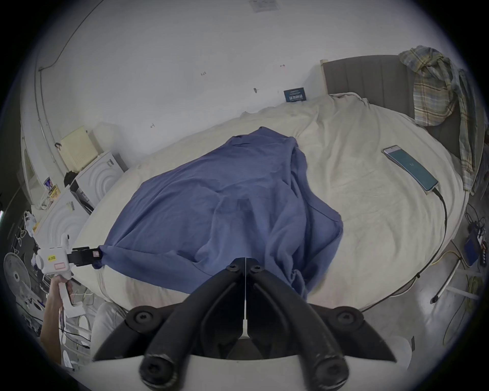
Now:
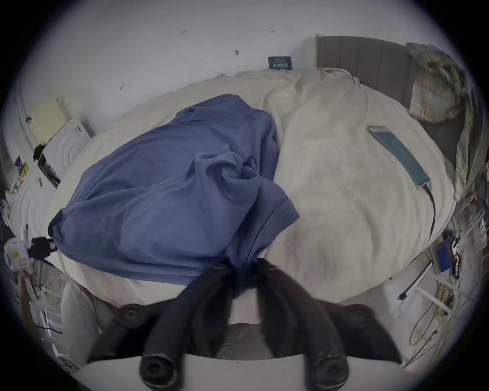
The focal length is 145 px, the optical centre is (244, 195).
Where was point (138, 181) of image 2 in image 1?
[201, 215]
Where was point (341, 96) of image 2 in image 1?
[356, 123]
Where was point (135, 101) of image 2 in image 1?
[167, 141]
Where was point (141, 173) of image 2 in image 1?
[203, 209]
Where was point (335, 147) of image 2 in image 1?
[359, 175]
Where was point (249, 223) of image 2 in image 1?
[308, 240]
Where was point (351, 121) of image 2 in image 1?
[368, 147]
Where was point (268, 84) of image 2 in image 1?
[293, 122]
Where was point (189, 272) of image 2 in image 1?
hidden
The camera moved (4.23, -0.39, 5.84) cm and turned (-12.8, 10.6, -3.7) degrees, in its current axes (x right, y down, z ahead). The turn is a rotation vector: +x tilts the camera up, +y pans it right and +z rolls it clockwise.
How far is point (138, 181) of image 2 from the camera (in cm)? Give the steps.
Same point in image 1: (201, 215)
Lens distortion: too large to triangulate
Depth: about 19.8 cm
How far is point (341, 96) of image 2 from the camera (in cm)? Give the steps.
Same point in image 1: (356, 123)
Lens distortion: too large to triangulate
Depth: about 29.8 cm
